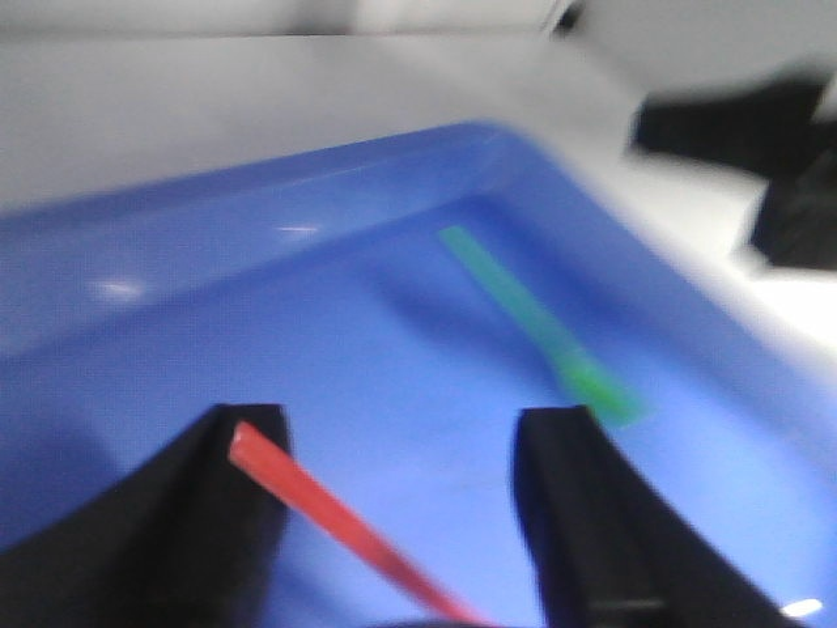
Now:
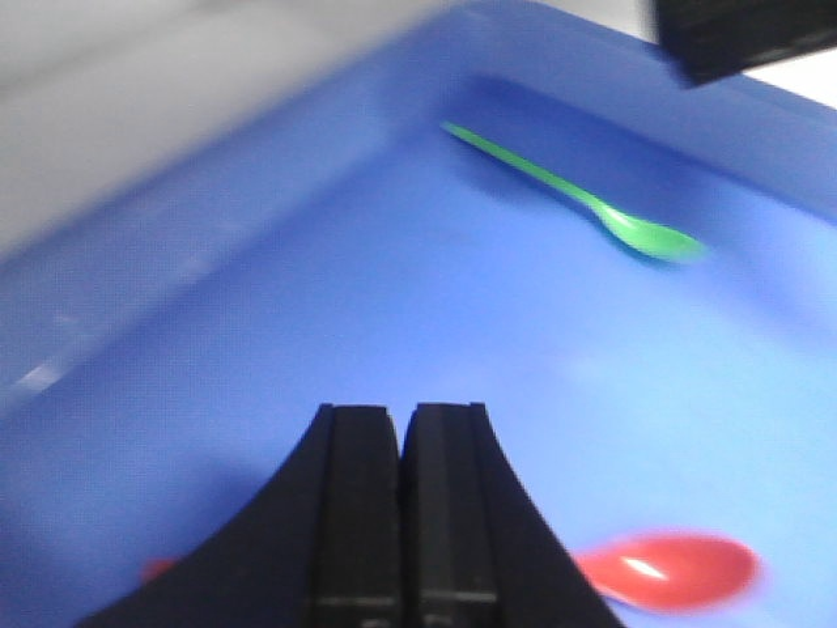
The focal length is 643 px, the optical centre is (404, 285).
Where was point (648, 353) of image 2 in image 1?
hidden
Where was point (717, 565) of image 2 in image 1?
out of view
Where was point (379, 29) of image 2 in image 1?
[395, 113]
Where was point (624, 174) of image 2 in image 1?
[582, 324]
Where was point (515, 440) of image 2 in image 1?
[437, 560]
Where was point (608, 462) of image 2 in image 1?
[517, 605]
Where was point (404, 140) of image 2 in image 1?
[396, 228]
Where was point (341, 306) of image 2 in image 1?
[302, 376]
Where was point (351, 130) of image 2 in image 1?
[351, 204]
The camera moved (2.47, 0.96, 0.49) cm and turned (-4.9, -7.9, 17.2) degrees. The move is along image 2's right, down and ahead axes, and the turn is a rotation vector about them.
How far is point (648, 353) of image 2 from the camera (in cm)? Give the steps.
In image 1: hidden, so can't triangulate
Estimated depth ~ 20.8 cm
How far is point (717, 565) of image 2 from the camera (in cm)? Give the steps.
In image 1: out of view, so can't triangulate
Estimated depth ~ 15.9 cm
